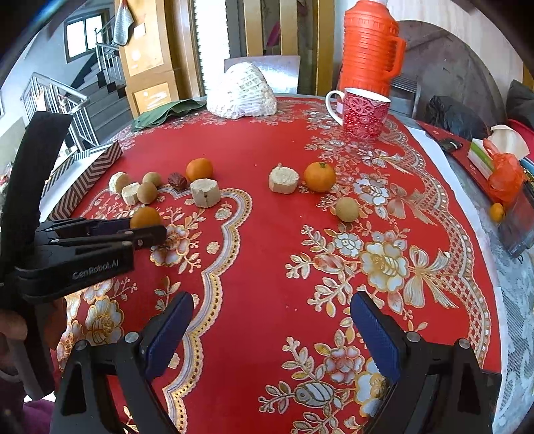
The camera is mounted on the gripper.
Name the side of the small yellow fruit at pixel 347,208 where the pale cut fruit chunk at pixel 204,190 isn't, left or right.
right

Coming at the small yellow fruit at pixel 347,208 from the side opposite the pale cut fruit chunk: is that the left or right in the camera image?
right

